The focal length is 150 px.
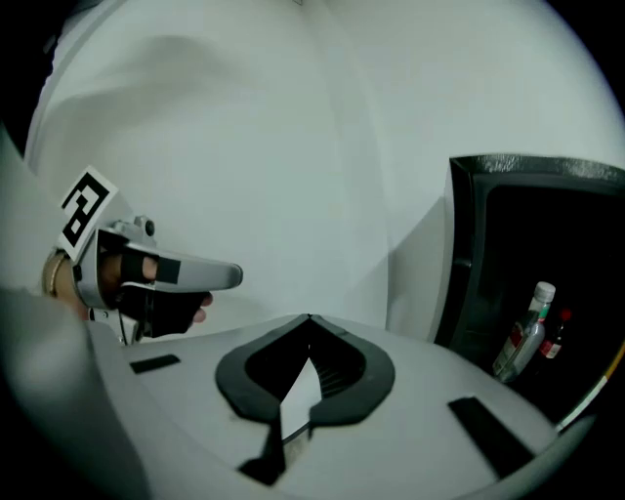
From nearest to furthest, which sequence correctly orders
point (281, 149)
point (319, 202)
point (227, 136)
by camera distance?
point (227, 136) → point (281, 149) → point (319, 202)

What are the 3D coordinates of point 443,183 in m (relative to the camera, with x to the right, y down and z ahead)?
(0.402, -0.189, 0.339)

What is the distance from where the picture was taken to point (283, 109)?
342 mm

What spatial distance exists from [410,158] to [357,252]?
376 millimetres

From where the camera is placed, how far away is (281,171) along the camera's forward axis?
1.192 feet

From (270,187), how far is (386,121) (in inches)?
18.33

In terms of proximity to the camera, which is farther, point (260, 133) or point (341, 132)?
point (341, 132)

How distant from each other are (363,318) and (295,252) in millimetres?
437

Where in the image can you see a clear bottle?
[525,337]

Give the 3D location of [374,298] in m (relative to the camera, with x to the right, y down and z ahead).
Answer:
(0.245, 0.206, 0.528)

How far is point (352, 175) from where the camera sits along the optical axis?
19.40 inches

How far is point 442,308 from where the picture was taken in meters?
0.391

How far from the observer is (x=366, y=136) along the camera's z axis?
16.49 inches

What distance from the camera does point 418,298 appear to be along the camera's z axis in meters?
0.467

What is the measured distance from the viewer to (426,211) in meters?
0.400

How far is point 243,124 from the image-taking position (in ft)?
0.916

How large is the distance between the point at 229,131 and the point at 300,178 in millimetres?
222

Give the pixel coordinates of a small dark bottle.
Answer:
(554, 337)
